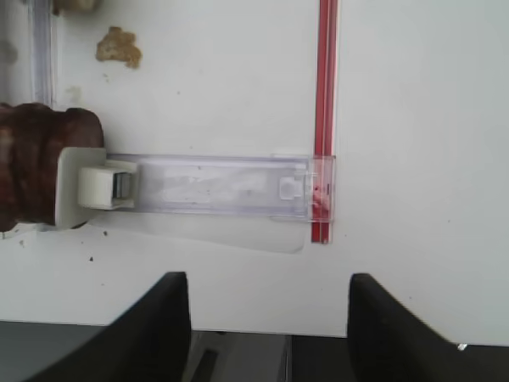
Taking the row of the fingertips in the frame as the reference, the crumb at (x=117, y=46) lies above it.
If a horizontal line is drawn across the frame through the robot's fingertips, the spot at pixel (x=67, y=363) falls below it.
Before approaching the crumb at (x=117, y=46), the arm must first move 3.4 inches to the left and 2.5 inches up.
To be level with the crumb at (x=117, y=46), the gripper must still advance 6.1 inches.
